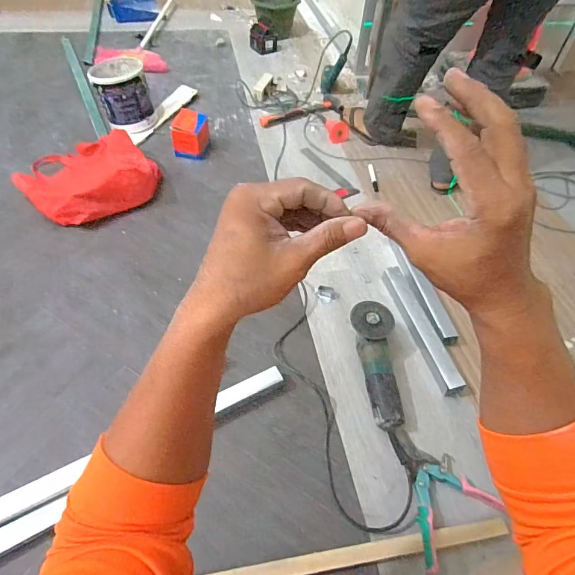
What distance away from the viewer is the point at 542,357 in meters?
0.304

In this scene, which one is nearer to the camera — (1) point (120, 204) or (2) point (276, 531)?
(2) point (276, 531)

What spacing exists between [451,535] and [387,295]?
530mm

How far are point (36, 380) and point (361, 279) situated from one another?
793 mm

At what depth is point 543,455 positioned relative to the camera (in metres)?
0.313

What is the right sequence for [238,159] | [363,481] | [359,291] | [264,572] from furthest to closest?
[238,159] → [359,291] → [363,481] → [264,572]

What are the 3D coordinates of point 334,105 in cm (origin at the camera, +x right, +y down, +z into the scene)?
(18.6, -71.5, 156.9)

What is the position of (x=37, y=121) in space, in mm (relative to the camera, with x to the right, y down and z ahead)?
(-938, -622, 1499)

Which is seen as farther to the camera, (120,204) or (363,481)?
(120,204)

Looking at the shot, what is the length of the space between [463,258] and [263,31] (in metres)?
1.988

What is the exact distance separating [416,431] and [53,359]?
31.48 inches

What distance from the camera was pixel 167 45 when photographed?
6.174 ft

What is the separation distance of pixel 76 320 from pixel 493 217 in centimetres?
94.4

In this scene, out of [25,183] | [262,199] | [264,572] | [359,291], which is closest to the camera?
[262,199]

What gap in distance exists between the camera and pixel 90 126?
147.1cm

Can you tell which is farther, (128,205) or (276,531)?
(128,205)

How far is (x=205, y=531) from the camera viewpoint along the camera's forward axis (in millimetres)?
678

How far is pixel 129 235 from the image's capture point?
113.0 cm

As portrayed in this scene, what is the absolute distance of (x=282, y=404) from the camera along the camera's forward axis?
82.7 centimetres

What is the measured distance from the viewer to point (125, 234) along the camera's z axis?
1138mm

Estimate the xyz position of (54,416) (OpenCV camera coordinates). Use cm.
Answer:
(-47.5, 26.2, 81.6)

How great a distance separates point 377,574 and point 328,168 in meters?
1.138

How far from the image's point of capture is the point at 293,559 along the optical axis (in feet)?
2.211
